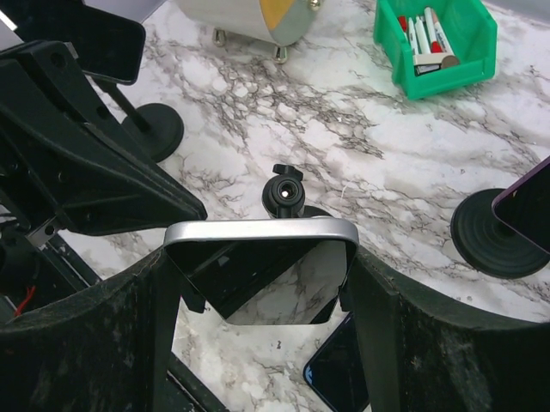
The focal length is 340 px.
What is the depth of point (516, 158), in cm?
44.1
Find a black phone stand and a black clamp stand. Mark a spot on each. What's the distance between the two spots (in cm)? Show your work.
Black phone stand: pixel (493, 248), depth: about 39.0 cm
Black clamp stand: pixel (153, 124), depth: about 53.9 cm
Offset across the image: about 48.7 cm
Depth offset = 53.9 - 39.0 = 14.9 cm
Straight-line distance = sqrt(offset across the image^2 + depth offset^2) = sqrt(48.7^2 + 14.9^2) = 50.9 cm
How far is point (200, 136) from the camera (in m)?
0.54
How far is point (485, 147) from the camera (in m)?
0.45
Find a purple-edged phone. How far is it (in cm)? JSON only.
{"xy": [522, 206], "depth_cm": 24.8}
